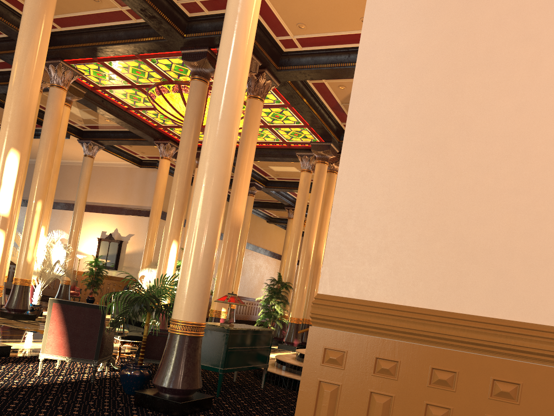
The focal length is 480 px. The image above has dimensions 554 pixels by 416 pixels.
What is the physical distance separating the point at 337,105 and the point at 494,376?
10.4m

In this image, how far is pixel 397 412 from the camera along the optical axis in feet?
8.08

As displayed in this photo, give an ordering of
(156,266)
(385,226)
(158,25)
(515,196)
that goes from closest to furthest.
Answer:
(515,196) → (385,226) → (158,25) → (156,266)

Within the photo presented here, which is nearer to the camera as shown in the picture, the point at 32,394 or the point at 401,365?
the point at 401,365

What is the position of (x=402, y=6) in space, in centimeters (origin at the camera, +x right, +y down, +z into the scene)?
(75, -120, 310)

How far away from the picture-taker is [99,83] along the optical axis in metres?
13.7

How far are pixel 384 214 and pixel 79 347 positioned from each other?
429 cm

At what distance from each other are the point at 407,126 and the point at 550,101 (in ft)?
2.48

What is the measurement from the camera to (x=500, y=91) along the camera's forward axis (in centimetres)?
270

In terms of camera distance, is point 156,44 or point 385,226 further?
point 156,44

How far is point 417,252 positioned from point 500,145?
2.37 feet

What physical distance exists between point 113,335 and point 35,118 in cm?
823

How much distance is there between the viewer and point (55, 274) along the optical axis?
12.5m

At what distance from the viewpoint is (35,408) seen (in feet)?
13.8

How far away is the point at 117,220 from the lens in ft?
71.3

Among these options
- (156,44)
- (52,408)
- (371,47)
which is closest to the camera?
(371,47)

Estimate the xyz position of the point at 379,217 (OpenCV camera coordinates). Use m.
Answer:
(0.60, 0.05, 2.82)

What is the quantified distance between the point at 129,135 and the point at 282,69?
339 inches

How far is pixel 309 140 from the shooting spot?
14.9 meters

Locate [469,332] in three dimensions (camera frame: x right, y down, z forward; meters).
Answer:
(1.03, 0.65, 2.41)

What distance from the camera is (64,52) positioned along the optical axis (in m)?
11.5

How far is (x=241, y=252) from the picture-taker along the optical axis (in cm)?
1938

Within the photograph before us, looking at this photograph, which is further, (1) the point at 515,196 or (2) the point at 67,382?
(2) the point at 67,382
